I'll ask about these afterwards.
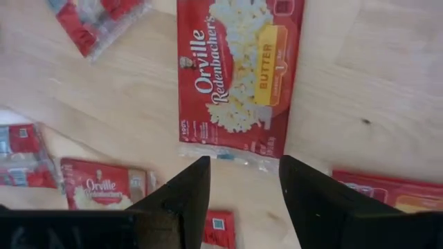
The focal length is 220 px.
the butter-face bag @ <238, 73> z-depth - 19 centimetres
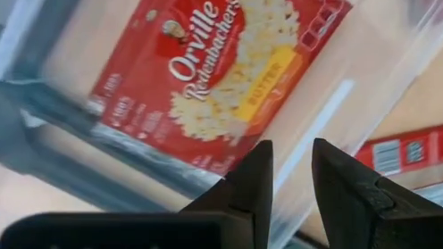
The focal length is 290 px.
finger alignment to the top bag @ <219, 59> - left 4 centimetres / up 2 centimetres
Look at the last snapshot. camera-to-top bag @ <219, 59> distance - 17 centimetres
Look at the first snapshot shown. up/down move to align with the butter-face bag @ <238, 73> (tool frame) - up 3 centimetres
